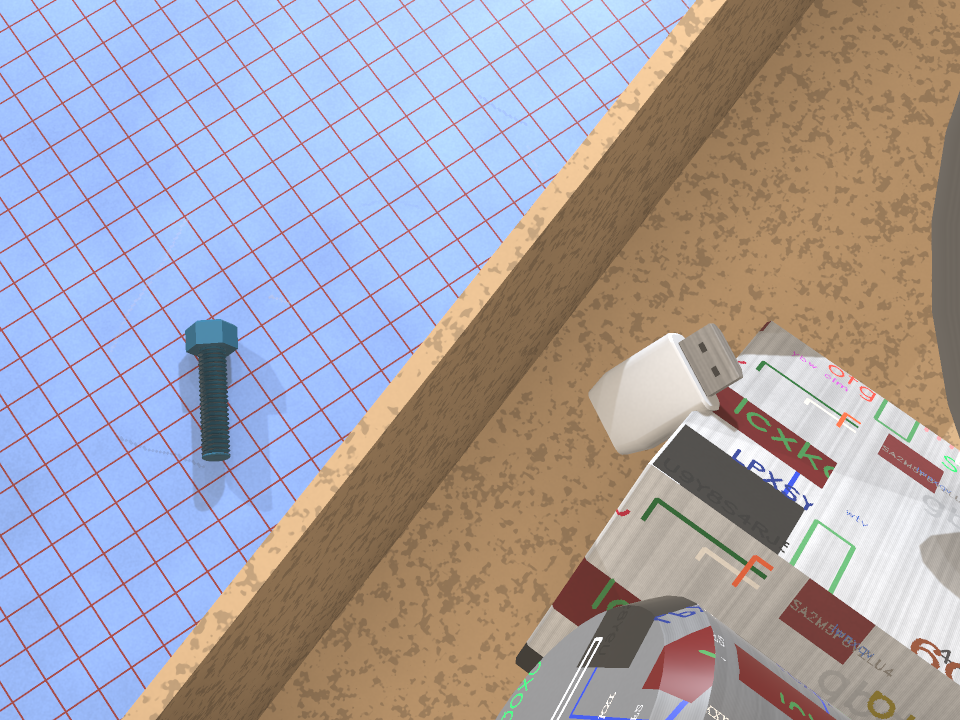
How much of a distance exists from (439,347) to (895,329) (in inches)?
7.11

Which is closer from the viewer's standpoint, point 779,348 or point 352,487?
point 352,487

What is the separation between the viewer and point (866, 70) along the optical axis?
514 mm

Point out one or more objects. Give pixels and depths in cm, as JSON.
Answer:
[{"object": "bolt", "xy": [213, 382], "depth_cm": 47.1}]

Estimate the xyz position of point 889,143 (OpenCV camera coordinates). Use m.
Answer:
(0.120, -0.063, 0.507)

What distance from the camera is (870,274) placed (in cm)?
49.4

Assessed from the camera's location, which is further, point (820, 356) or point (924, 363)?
point (924, 363)

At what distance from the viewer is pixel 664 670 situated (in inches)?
11.36

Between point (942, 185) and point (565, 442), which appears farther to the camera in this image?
point (565, 442)

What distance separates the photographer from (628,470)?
0.474m

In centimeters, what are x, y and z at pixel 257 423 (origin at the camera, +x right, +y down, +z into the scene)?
(-6.2, 1.8, 47.8)

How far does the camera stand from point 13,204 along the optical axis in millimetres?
495

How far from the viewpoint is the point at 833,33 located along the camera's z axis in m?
0.517

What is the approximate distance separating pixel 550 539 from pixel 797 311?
97mm

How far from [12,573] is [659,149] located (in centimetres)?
20.5

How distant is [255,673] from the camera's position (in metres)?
0.402

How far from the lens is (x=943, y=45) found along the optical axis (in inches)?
20.36

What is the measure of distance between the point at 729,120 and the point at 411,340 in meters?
0.115
